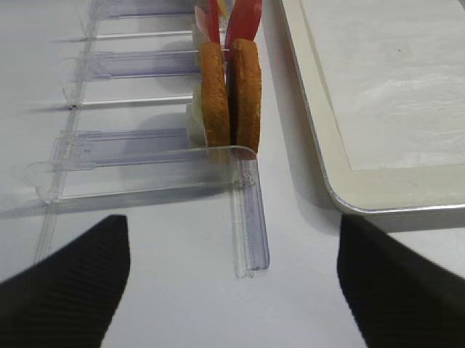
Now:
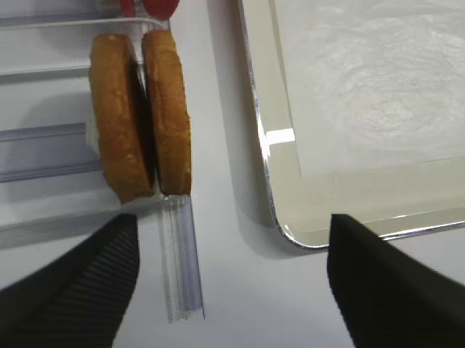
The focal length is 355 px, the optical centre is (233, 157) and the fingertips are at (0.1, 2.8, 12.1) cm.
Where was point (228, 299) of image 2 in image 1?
[291, 264]
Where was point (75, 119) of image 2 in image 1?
[176, 126]
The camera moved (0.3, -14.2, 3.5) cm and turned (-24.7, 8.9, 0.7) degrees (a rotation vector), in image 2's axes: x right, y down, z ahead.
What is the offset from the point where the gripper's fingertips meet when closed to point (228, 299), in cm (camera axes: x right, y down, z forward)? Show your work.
Match in image 1: (291, 264)
Lens distortion: small
Corrected for the turn = (291, 264) rotated by (24.7, -8.9, -0.7) degrees = (234, 107)
Disparity in y = 107 - 299 = -192 px
Pixels from centre = 107 - 157 = -50 px
Depth = (focal length · move down - pixels from centre · move ahead) / disparity = (355 · (-14.2) - (-50) · 3.5) / (-192) = (-5041 - (-175)) / (-192) = -4866 / (-192) = 25.3 cm
Right of the camera = (x - centre x) · depth / focal length = (228 - 233) · 25.3 / 355 = -0.4 cm
Down from the camera = (y - centre y) · depth / focal length = (299 - 157) · 25.3 / 355 = 10.1 cm
Offset = (right, down, depth) - fingertips = (-0.4, 10.1, 25.3) - (0.1, 2.8, 12.1) = (-0.5, 7.3, 13.2) cm
Between the fingers? no
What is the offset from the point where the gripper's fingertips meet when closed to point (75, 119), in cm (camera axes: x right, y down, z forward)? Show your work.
Match in image 1: (176, 126)
Lens distortion: small
Corrected for the turn = (176, 126) rotated by (24.7, -8.9, -0.7) degrees = (102, -50)
Disparity in y = -50 - 119 = -169 px
Pixels from centre = -50 - 157 = -207 px
Depth = (focal length · move down - pixels from centre · move ahead) / disparity = (355 · (-14.2) - (-207) · 3.5) / (-169) = (-5041 - (-724.5)) / (-169) = -4316.5 / (-169) = 25.5 cm
Right of the camera ≈ -11.2 cm
Down from the camera ≈ -2.7 cm
Offset = (right, down, depth) - fingertips = (-11.2, -2.7, 25.5) - (0.1, 2.8, 12.1) = (-11.3, -5.5, 13.4) cm
Between the fingers? no
